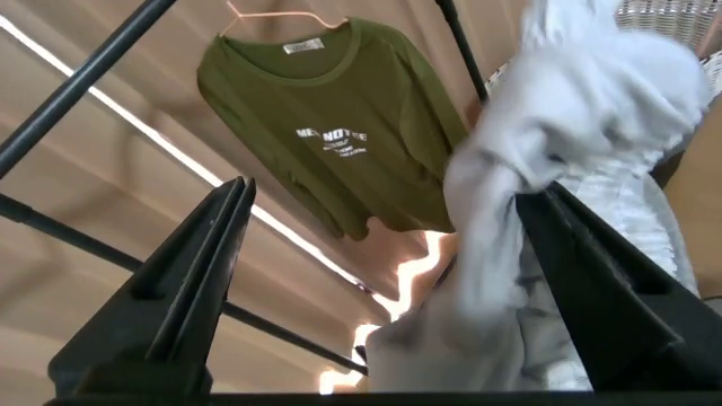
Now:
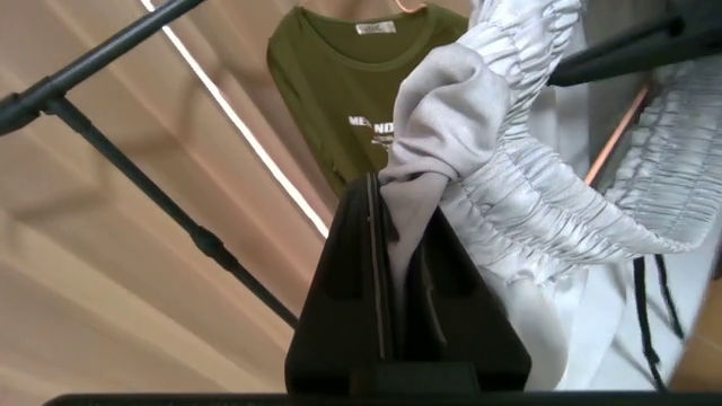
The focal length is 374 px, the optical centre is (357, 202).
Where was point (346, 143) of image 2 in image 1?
[300, 154]
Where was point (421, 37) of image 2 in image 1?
[350, 50]
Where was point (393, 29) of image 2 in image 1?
[321, 45]
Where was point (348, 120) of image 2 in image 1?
[296, 133]
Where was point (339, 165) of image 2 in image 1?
[295, 176]
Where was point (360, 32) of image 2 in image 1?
[288, 51]
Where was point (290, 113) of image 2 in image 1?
[234, 135]
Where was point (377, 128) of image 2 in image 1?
[326, 136]
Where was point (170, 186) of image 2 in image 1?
[129, 238]
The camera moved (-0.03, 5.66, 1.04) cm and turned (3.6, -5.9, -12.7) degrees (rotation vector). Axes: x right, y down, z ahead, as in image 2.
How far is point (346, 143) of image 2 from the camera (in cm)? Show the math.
Match in image 1: (300, 154)
Lens distortion: small
Corrected for the turn = (300, 154) rotated by (-3.6, 5.9, 12.7) degrees = (348, 171)
Parallax in y = 171 - 143 = 28 px
Pixels from centre = 171 - 202 = -31 px
Depth = (focal length * move down - pixels from centre * move ahead) / parallax = (374 * 5.66 - (-31) * 1.04) / 28 = (2116.84 - (-32.24)) / 28 = 2149.08 / 28 = 76.8 cm
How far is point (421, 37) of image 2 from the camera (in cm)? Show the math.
Match in image 1: (350, 50)
Lens distortion: small
Corrected for the turn = (350, 50) rotated by (-3.6, 5.9, 12.7) degrees = (419, 82)
Parallax in y = 82 - 37 = 45 px
Pixels from centre = 82 - 202 = -120 px
Depth = (focal length * move down - pixels from centre * move ahead) / parallax = (374 * 5.66 - (-120) * 1.04) / 45 = (2116.84 - (-124.8)) / 45 = 2241.64 / 45 = 49.8 cm
